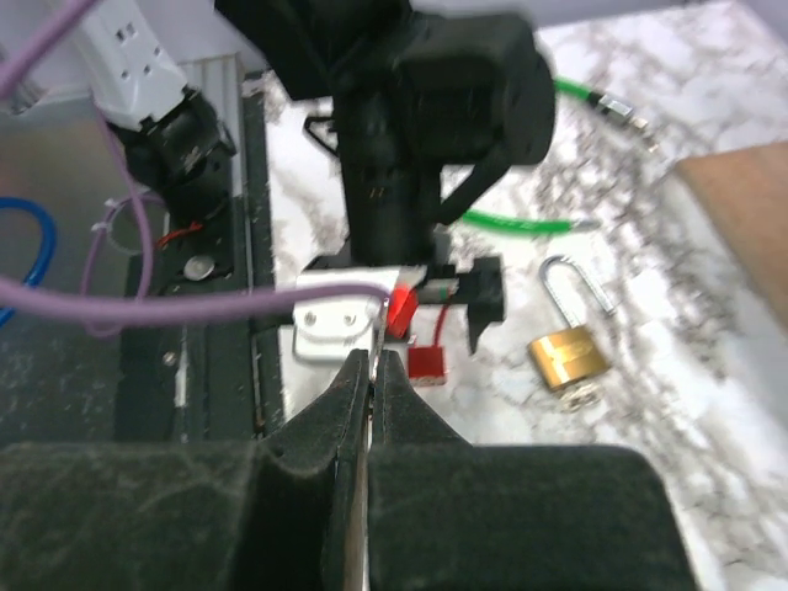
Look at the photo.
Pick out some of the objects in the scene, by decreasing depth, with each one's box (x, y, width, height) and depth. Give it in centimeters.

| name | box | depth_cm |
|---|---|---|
| green cable | [462, 78, 136, 158] | 51.1 |
| brown wooden board | [677, 143, 111, 185] | 50.5 |
| blue cable | [0, 197, 57, 131] | 50.1 |
| brass padlock | [528, 255, 86, 137] | 41.7 |

